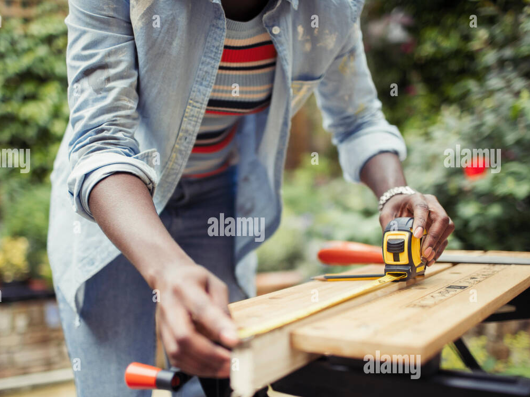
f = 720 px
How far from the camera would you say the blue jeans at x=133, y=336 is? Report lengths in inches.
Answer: Somewhere near 47.7 in.
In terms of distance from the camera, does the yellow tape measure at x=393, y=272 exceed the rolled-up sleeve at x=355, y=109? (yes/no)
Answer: no
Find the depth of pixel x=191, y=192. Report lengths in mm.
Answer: That's 1274 mm.
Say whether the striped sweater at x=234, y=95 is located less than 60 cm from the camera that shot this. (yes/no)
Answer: no
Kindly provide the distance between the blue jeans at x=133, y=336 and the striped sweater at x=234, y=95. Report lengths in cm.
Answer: Approximately 43.5 cm.
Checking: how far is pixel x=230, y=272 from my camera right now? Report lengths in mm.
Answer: It's about 1366 mm away.
